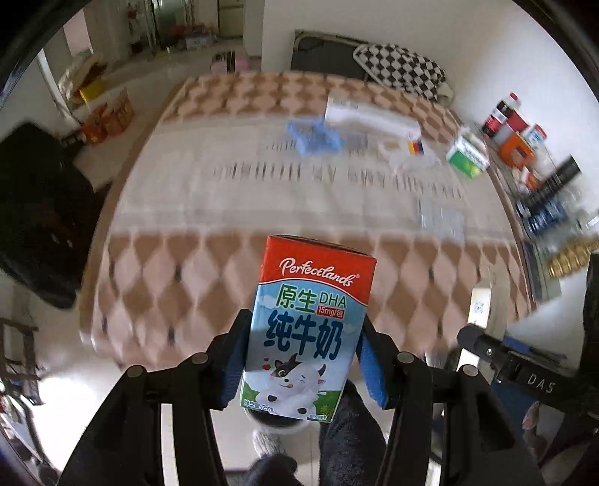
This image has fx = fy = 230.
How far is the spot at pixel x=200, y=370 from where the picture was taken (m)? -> 0.066 m or so.
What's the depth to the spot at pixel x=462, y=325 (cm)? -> About 31.0 cm from the camera.
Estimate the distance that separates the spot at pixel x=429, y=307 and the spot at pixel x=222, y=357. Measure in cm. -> Looks like 33.0 cm.
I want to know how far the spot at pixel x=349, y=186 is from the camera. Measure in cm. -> Estimated at 37.1 cm.
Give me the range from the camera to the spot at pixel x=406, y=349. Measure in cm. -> Close to 28.8 cm.
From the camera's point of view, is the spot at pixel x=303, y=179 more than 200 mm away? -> yes
